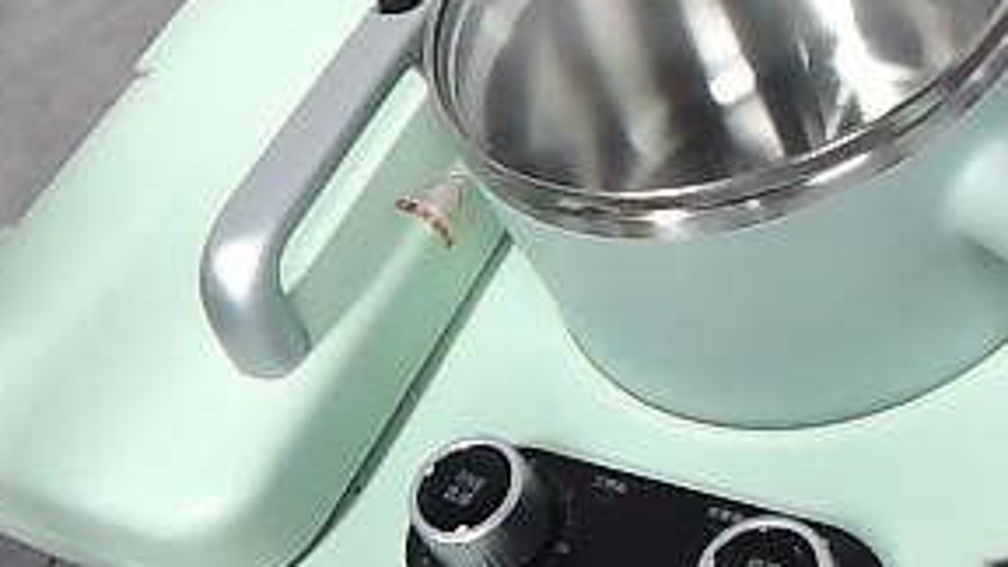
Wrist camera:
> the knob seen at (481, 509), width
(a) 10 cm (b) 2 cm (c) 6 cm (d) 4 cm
d
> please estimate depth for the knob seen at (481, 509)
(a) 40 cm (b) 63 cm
a
